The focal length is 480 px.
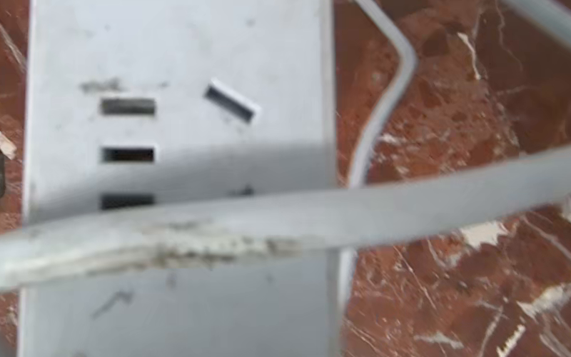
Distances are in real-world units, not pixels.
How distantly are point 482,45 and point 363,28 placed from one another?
0.211 feet

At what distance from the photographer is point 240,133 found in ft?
0.224

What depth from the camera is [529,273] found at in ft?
0.932

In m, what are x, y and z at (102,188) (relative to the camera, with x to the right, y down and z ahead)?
(-0.026, 0.001, 0.065)

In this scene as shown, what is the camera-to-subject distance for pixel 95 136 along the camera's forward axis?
0.210 feet

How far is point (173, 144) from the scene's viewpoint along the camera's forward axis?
0.218 feet

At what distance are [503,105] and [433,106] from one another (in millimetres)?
34

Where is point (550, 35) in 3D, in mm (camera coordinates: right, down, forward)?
(137, -74, 293)

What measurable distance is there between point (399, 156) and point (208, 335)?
247 mm

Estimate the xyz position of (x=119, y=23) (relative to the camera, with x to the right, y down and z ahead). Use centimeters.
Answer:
(-2.4, -2.1, 6.5)

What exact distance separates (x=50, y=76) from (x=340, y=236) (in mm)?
45

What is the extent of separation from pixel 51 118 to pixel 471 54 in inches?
10.94

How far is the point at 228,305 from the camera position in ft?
0.220

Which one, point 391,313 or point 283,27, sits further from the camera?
point 391,313

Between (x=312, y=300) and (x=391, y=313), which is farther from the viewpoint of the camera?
(x=391, y=313)

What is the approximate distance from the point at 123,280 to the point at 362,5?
0.921ft

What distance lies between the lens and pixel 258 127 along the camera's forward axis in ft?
0.226

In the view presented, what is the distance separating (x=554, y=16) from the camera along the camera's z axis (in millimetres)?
293

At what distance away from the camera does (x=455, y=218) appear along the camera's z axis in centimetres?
8.0

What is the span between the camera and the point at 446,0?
0.304 metres
